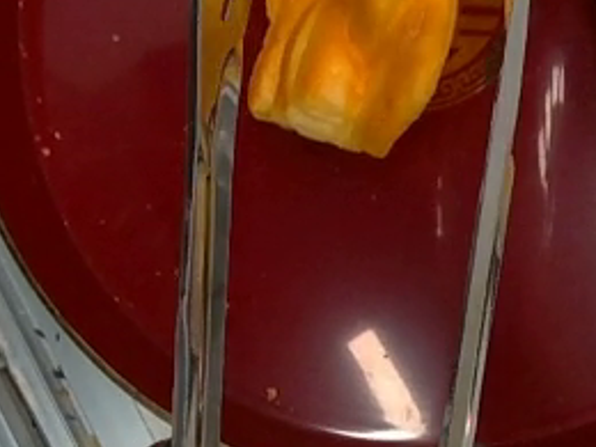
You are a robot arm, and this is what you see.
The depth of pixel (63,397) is 33.4 cm.
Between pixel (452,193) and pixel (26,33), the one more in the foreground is pixel (452,193).
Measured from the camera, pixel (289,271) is 29.3 cm away.
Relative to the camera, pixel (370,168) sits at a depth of 28.9 cm.
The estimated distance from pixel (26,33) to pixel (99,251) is 7.9 cm.
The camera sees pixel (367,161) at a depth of 28.9 cm.
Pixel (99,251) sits 31.3 cm from the camera.
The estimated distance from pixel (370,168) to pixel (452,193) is 2.8 cm.
